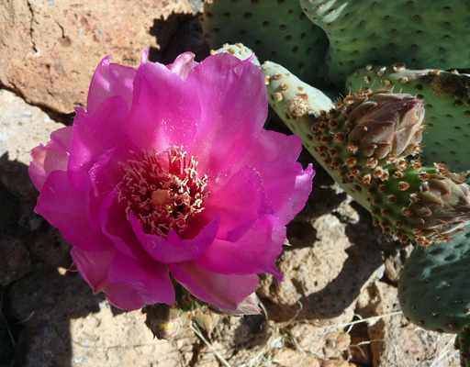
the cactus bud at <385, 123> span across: 2 centimeters
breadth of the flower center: 2 centimeters
